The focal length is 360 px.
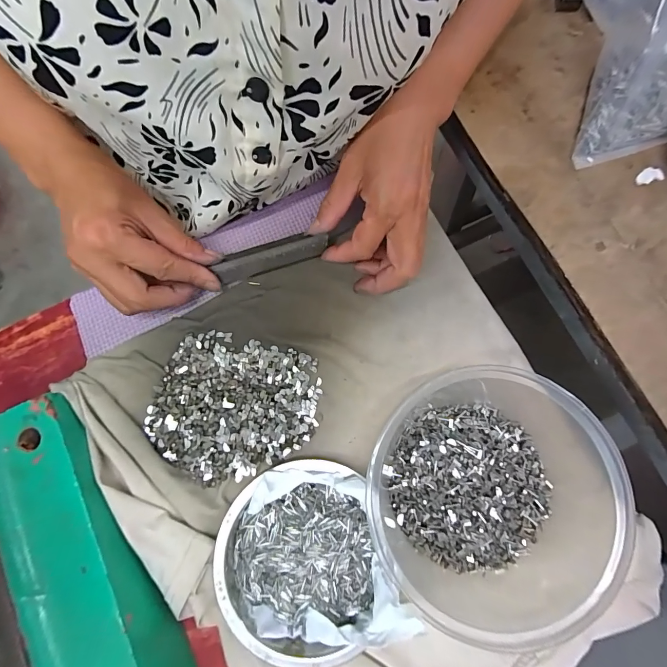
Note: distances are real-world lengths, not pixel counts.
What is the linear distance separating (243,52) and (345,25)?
50 millimetres

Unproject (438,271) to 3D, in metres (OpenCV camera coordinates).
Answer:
(0.086, -0.050, 0.299)

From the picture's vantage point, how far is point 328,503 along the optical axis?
0.260 meters

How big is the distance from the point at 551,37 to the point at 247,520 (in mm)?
457

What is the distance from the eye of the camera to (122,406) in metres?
0.270

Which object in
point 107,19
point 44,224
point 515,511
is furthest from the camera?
point 44,224

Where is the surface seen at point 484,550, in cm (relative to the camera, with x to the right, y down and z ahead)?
(9.7, 14.0, 22.7)

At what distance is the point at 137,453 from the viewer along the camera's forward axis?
0.256m

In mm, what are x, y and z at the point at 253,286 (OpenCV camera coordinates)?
(-66, -38, 302)

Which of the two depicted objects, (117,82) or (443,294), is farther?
(443,294)

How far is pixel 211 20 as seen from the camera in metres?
0.169

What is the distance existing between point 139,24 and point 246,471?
0.849 feet

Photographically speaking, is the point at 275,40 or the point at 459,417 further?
the point at 459,417

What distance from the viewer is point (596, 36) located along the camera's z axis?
0.314 meters

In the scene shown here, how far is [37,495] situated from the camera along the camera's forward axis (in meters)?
0.224

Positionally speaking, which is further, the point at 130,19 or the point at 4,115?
the point at 4,115

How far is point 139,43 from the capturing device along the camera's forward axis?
0.173m

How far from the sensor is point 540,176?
28.5 centimetres

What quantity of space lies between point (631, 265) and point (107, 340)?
40.7cm

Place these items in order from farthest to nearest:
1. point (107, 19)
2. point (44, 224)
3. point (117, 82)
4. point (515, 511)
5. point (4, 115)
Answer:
point (44, 224), point (4, 115), point (515, 511), point (117, 82), point (107, 19)

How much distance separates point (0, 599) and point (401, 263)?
0.314m

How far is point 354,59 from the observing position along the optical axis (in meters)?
0.187

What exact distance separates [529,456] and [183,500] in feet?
0.786
